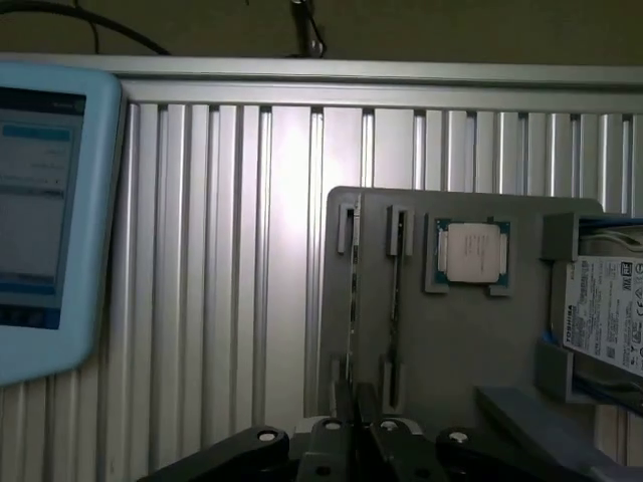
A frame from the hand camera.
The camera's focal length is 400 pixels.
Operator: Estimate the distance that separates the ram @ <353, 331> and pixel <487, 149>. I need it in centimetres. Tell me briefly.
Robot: It comes to 17 cm.
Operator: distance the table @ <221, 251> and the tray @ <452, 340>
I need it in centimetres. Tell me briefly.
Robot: They're about 19 cm apart.
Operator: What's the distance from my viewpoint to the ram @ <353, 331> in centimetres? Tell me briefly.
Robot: 29 cm or so.
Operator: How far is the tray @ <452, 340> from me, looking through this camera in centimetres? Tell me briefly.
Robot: The tray @ <452, 340> sits about 29 cm away.
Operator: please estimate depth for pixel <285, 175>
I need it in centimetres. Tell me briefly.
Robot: Its depth is about 31 cm.
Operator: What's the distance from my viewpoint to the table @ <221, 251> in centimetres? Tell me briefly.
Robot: About 30 cm.
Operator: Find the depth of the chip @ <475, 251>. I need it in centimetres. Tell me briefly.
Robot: 28 cm.
